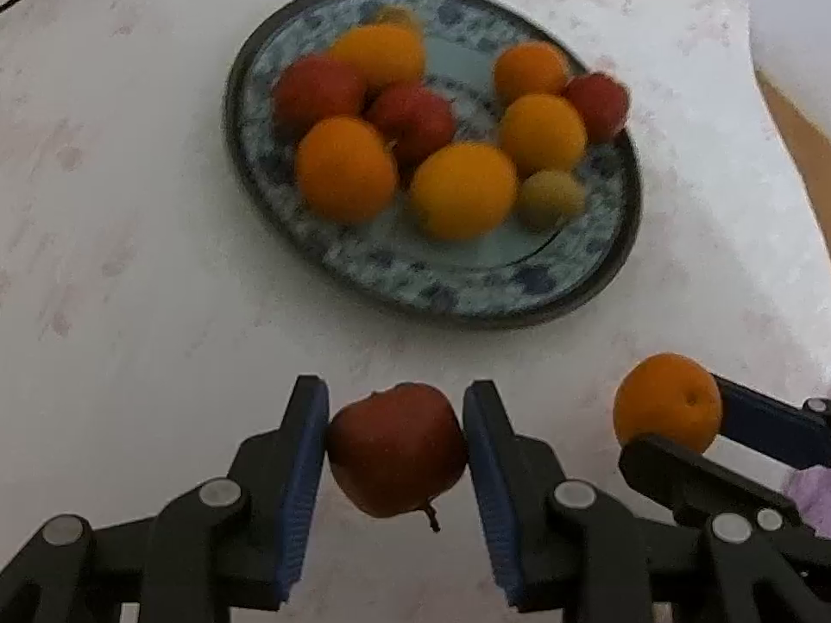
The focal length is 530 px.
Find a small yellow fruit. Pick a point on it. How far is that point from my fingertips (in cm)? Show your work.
Where the fingertips would meet: pixel (390, 394), depth ≈ 13.1 cm
Small yellow fruit: pixel (462, 191), depth ≈ 17.2 cm
Ahead = object depth - fingertip depth = 17.2 - 13.1 = 4.1 cm
Right of the fingertips ≈ 2.4 cm
Down from the fingertips ≈ -5.6 cm
Distance = √(ahead² + right² + down²) = √(4.1² + 2.4² + (-5.6)²) = 7.3 cm
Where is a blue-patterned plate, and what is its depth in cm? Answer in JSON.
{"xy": [510, 277], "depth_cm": 18.9}
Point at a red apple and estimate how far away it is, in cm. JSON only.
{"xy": [601, 102], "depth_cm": 20.4}
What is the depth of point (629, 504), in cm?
16.8
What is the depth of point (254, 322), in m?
0.168
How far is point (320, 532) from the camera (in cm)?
14.4
